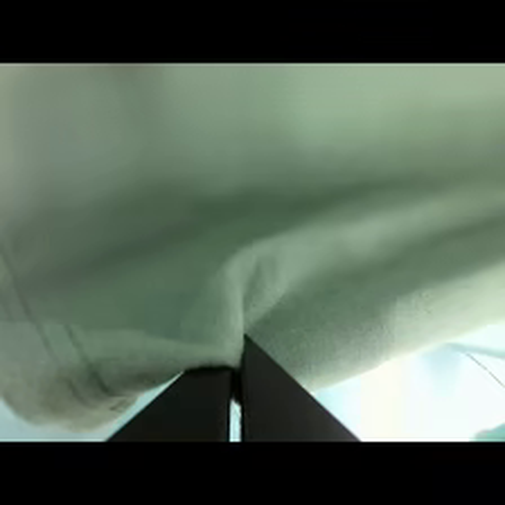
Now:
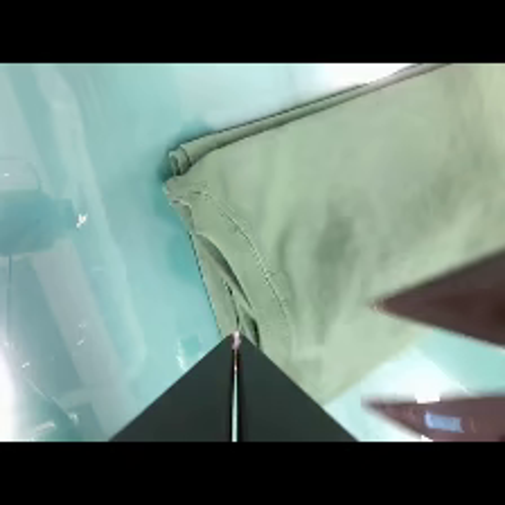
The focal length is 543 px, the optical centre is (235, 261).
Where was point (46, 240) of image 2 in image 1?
out of view
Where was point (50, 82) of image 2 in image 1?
out of view
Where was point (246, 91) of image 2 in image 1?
out of view
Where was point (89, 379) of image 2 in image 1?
out of view
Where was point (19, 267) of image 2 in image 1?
out of view
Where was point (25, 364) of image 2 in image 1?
out of view
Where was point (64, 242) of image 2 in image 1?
out of view
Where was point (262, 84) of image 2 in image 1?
out of view
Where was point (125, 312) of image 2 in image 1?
out of view
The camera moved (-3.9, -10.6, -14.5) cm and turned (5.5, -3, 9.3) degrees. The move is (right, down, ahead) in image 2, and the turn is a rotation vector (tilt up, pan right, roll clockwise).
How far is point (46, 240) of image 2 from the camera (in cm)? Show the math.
In image 1: out of view, so can't triangulate
Depth by eye: about 31.3 cm
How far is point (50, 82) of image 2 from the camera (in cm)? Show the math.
In image 1: out of view, so can't triangulate
Depth by eye: about 29.6 cm
